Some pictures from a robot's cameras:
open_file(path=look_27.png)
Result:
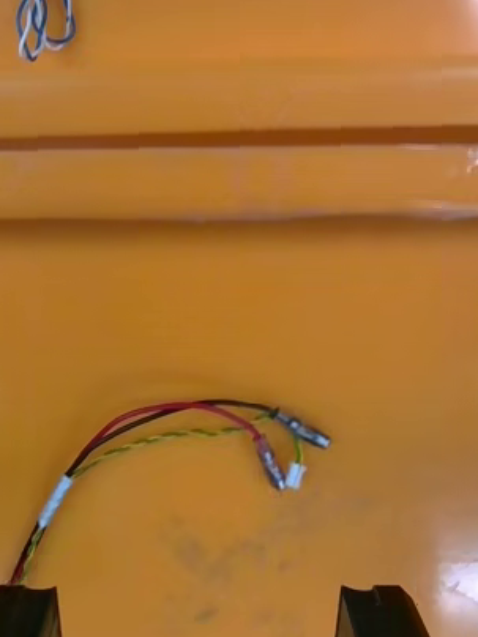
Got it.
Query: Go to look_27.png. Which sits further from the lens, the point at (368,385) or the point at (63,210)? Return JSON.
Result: {"estimate": "point at (368,385)"}
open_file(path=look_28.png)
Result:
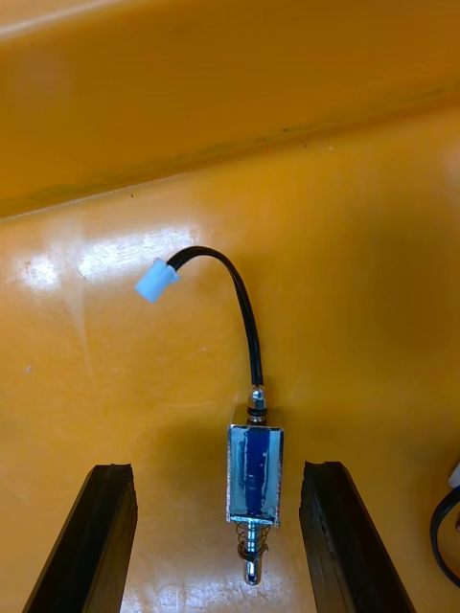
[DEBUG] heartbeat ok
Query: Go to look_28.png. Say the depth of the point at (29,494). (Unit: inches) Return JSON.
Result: {"estimate_in": 5.0}
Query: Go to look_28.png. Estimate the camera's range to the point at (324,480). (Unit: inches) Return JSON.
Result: {"estimate_in": 3.6}
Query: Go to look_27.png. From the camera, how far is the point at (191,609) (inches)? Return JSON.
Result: {"estimate_in": 9.6}
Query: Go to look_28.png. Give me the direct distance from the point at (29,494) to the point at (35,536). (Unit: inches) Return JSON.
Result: {"estimate_in": 0.6}
